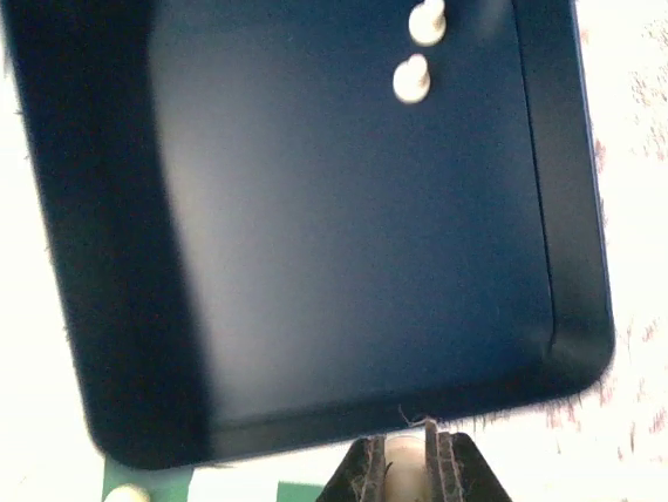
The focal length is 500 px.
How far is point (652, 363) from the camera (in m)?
0.24
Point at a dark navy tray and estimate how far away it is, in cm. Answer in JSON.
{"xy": [327, 243], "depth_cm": 21.9}
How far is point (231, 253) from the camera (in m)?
0.21
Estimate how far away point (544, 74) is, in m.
0.20
